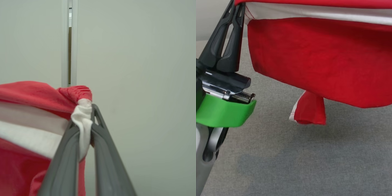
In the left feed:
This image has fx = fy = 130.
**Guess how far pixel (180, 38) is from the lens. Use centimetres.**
67.1 cm

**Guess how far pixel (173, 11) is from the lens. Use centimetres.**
66.9 cm

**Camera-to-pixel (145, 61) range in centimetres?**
67.8 cm

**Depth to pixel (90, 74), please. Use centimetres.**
68.8 cm

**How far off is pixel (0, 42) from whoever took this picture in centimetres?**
71.6 cm

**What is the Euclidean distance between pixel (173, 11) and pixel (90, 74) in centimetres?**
49.3 cm

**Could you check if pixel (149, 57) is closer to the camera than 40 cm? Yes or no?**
no

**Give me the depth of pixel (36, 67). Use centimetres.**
71.7 cm

